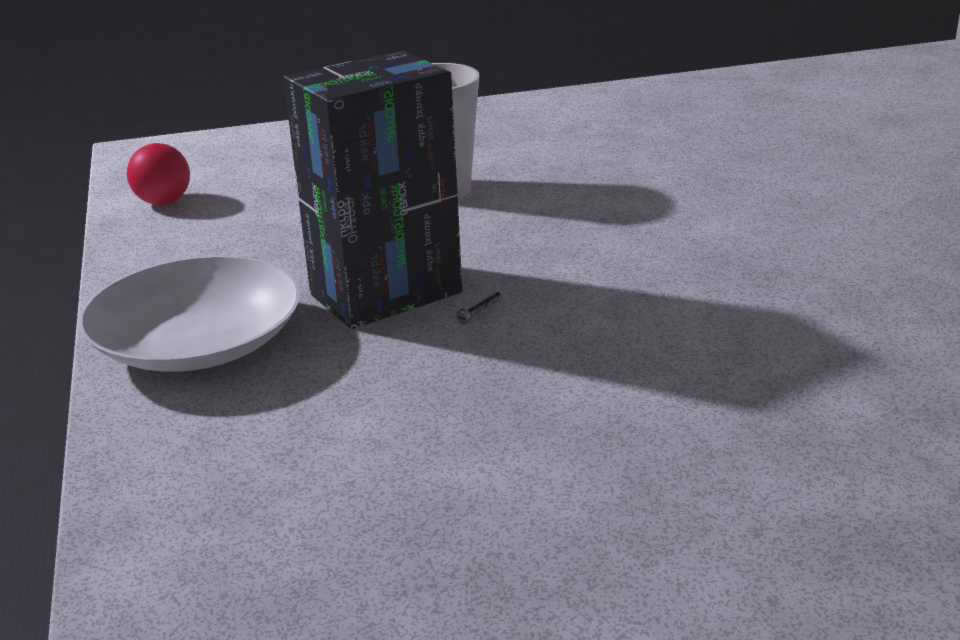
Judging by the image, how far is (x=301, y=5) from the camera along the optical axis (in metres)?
4.650

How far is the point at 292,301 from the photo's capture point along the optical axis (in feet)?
2.785

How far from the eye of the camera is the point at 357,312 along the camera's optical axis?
85.8cm

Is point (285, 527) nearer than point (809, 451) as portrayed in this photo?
Yes

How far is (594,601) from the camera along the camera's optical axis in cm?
60.2

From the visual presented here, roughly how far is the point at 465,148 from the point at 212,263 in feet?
0.863

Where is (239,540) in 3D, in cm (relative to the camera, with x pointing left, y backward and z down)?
(13.5, -65.5, 12.4)

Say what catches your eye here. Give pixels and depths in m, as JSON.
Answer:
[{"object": "bolt", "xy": [467, 314], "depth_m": 0.856}, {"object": "bowl", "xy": [190, 312], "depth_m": 0.887}]

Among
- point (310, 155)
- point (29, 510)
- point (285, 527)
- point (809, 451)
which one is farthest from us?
point (29, 510)

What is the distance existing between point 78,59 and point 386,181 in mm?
3628

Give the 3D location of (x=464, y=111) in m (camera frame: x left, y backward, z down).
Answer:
(0.014, -1.022, -0.183)

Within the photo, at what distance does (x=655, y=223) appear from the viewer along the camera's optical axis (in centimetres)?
100.5

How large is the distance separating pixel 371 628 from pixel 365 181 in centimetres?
34.1

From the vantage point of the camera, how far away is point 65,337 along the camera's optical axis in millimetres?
2341

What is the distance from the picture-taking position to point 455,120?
1.020 m

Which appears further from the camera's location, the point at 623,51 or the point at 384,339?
the point at 623,51

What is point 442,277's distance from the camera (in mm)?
889

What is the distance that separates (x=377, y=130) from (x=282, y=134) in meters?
0.459
